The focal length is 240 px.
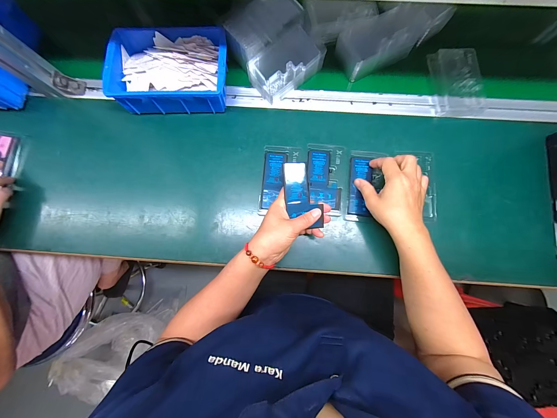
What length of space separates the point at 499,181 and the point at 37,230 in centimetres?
86.3

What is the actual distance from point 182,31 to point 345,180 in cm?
39.7

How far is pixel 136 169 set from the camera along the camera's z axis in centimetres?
45.2

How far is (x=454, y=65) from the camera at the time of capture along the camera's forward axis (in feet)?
1.489

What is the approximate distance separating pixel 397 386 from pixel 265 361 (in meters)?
0.128

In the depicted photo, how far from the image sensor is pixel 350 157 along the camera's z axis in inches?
17.06

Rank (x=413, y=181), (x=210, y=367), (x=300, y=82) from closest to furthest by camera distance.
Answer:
(x=210, y=367) → (x=413, y=181) → (x=300, y=82)

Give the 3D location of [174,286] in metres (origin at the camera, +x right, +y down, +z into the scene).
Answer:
(-0.501, 0.374, 1.151)

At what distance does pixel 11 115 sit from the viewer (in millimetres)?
460

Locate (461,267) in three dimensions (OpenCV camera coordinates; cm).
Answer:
(32.3, 10.4, 42.2)

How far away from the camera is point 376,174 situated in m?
0.431

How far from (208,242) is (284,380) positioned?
0.260 metres

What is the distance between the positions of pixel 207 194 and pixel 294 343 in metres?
0.288

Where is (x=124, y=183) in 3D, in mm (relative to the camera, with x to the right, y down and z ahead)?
(-286, -47, 442)

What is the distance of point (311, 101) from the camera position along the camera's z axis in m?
0.466

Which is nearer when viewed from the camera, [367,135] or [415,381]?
[415,381]

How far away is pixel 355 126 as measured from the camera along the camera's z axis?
44.9 centimetres

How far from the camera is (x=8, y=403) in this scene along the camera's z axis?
109.8 centimetres

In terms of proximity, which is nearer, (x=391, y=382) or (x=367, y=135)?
(x=391, y=382)

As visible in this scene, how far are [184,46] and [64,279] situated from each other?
610 millimetres

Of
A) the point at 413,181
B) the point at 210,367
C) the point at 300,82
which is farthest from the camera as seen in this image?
the point at 300,82

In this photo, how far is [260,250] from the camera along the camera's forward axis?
13.31 inches

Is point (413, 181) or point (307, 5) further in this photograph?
point (307, 5)
